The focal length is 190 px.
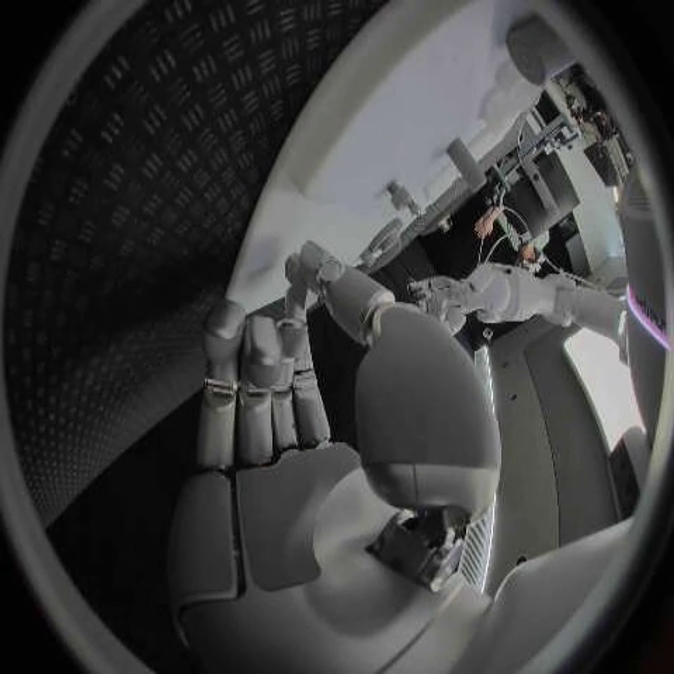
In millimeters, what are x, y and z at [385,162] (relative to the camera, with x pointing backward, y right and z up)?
(-78, 27, 71)

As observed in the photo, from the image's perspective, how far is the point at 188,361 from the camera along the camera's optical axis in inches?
5.24

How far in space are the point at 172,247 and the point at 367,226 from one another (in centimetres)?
18.6

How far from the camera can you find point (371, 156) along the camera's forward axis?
2.69 inches

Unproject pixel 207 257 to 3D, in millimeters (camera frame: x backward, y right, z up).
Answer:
(-73, -58, 29)

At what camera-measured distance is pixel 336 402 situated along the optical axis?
77.8 centimetres

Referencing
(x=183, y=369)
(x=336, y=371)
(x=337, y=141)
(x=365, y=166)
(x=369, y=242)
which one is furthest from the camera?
(x=336, y=371)

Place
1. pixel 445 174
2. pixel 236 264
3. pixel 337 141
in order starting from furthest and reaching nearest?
pixel 445 174 > pixel 236 264 > pixel 337 141

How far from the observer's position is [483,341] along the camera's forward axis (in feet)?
7.61

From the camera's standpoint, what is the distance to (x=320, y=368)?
80.2 centimetres

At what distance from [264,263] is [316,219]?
40mm

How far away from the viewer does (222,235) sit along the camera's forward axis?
0.07 meters

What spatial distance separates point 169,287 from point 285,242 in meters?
0.07

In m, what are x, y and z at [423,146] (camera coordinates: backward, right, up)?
(-0.085, 0.056, 0.093)

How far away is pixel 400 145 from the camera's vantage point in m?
0.07

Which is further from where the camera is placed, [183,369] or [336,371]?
[336,371]

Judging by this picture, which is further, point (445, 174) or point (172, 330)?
point (445, 174)

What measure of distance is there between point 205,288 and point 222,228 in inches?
1.34

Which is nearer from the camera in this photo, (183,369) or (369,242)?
(183,369)

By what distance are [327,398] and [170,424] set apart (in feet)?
1.87

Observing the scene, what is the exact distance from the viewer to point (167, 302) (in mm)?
70

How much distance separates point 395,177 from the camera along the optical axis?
0.10 m
